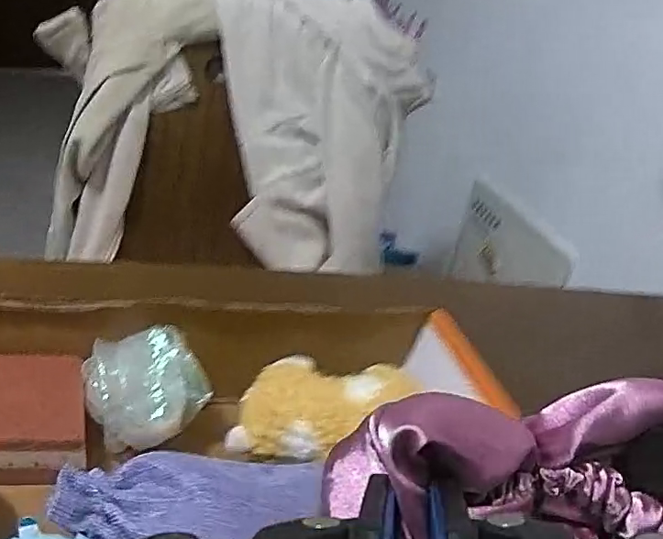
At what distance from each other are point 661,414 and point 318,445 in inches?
7.91

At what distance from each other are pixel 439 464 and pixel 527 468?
1.06 inches

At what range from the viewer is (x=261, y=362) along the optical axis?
39.0cm

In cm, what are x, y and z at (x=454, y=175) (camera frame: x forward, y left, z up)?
(166.7, -30.0, 23.4)

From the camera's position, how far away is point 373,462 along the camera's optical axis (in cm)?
15.0

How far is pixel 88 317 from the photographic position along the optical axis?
356 mm

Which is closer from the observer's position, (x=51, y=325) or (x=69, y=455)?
(x=69, y=455)

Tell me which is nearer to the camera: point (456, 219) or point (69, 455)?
point (69, 455)

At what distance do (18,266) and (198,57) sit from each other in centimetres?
57.4

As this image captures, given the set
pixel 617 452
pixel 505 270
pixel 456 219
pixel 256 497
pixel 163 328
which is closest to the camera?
pixel 617 452

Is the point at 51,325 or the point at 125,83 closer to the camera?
the point at 51,325

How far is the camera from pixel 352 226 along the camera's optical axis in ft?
3.443

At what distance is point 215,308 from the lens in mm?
371

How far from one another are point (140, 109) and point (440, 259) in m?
0.949

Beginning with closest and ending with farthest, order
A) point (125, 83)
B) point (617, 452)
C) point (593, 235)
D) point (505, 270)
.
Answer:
1. point (617, 452)
2. point (125, 83)
3. point (593, 235)
4. point (505, 270)

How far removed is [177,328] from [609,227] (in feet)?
3.028

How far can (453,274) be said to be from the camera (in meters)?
1.584

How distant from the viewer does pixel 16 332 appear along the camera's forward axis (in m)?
0.348

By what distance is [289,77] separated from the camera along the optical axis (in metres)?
1.002

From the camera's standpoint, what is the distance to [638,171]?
103.5cm

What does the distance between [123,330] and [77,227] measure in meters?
0.705

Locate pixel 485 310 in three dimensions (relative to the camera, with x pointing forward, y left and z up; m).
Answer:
(0.585, -0.133, -0.035)

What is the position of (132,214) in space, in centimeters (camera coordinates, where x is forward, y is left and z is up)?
(101.9, 30.5, 8.6)
